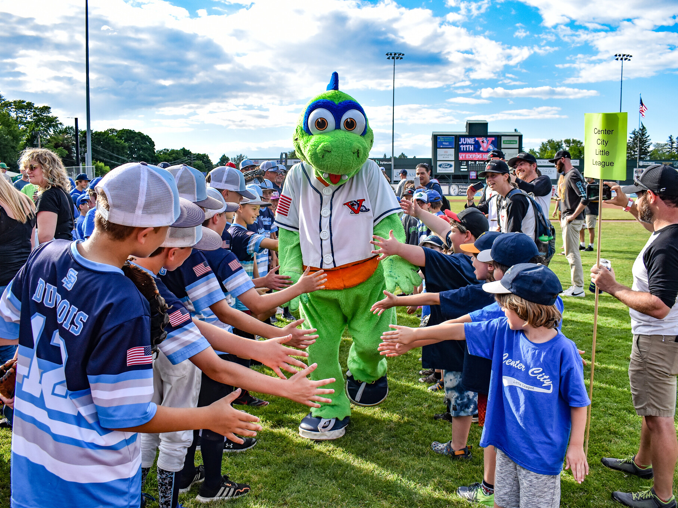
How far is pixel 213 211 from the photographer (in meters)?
3.61

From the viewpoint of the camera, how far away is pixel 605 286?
116 inches

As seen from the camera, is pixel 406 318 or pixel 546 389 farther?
pixel 406 318

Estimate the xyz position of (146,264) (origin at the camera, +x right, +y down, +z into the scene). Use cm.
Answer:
(-95, 5, 240)

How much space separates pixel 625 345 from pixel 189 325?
19.6ft

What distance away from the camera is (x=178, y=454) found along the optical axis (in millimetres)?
2805

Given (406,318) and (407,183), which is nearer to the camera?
(406,318)

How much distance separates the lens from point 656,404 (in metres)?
3.02

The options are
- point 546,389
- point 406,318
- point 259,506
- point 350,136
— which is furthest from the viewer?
point 406,318

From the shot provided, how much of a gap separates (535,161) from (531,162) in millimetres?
149

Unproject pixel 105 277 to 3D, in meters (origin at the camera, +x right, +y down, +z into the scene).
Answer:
(-0.78, 0.08, 1.61)

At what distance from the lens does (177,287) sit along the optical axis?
9.60 feet

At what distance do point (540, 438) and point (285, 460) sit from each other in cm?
211

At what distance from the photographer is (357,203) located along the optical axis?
4052mm

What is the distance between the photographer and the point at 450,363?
11.3ft

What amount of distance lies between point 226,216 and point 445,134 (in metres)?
45.4

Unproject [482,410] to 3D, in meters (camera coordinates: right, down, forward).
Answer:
(0.97, 1.06, 3.23)

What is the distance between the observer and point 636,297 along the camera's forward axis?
2.94 meters

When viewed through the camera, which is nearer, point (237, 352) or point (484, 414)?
point (237, 352)

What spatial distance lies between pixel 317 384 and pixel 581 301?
295 inches

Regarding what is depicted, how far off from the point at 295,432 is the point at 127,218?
3079 mm

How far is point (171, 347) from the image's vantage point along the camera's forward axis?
6.74ft

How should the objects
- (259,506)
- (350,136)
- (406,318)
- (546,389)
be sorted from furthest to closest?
(406,318), (350,136), (259,506), (546,389)
